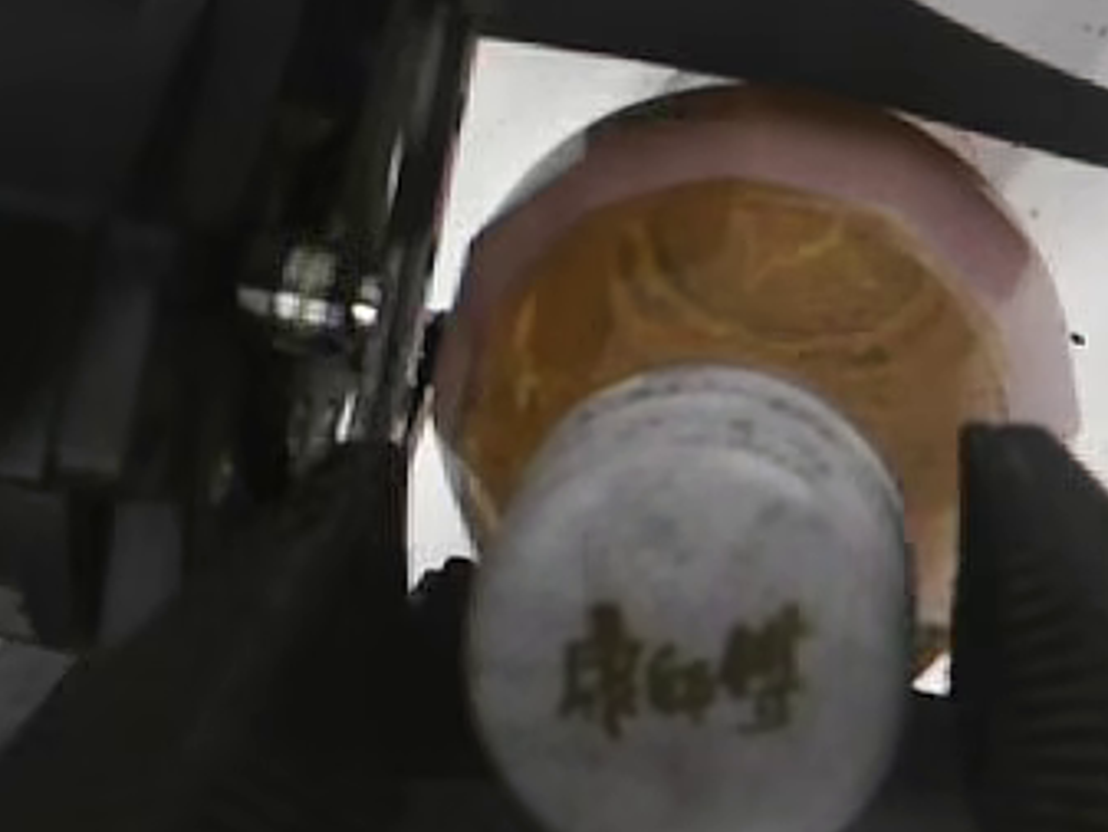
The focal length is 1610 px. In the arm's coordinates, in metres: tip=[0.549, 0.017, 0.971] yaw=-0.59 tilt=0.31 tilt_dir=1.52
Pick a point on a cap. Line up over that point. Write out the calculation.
Cap: at (688, 662)
Spot straight below the gripper: (686, 557)
Error right in the image ≈ 0.003 m
Error up in the image ≈ 0.002 m
Image right, in the arm's axes = (cos(yaw), sin(yaw)) = (cos(-0.59), sin(-0.59)) = (0.831, -0.556)
Image up, in the arm's axes = (-sin(yaw), cos(yaw)) = (0.556, 0.831)
Move = error right × image right + error up × image up = 0.003 × (0.831, -0.556) + 0.002 × (0.556, 0.831) = (0.004, 0.000) m
New position = tip + move = (0.549, 0.017) + (0.004, 0.000) = (0.553, 0.017) m
Distance to move = √(0.004² + 0.000²) = 0.004 m
Already lined up (within 0.02 m)? 0.004 < 0.02, so yes
